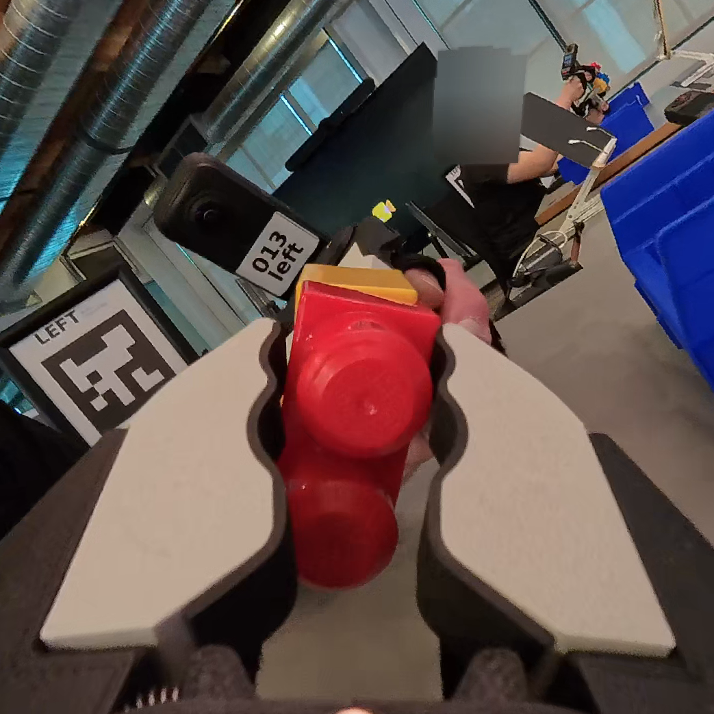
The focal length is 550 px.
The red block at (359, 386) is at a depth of 0.106 metres.
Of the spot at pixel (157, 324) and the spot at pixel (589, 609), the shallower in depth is the spot at pixel (589, 609).
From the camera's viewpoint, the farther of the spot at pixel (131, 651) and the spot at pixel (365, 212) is the spot at pixel (365, 212).
